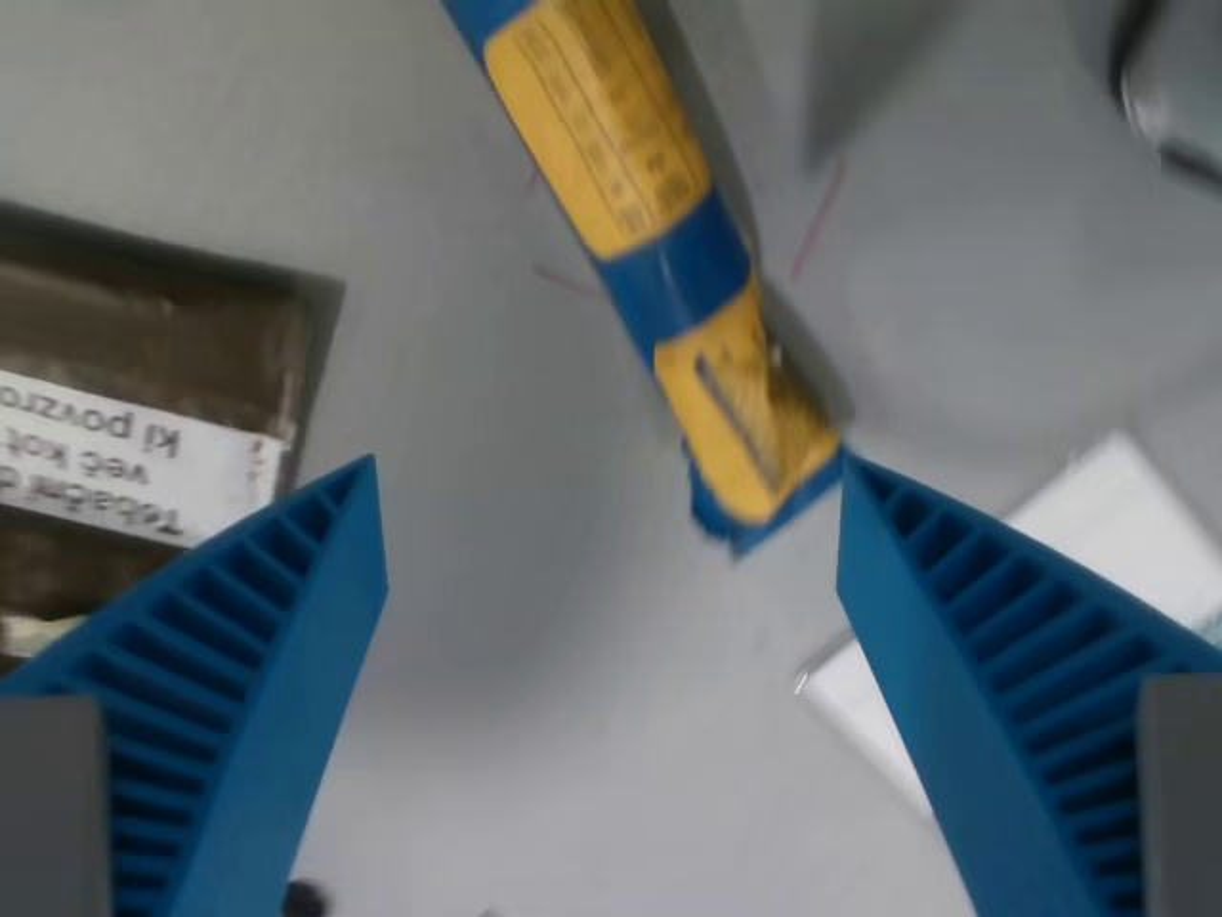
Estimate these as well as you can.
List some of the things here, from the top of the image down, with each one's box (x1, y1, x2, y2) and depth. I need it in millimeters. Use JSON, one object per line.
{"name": "blue and yellow tube", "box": [443, 0, 840, 552], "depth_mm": 230}
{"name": "white card", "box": [0, 371, 284, 546], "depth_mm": 292}
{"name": "white card", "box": [798, 432, 1222, 814], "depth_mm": 301}

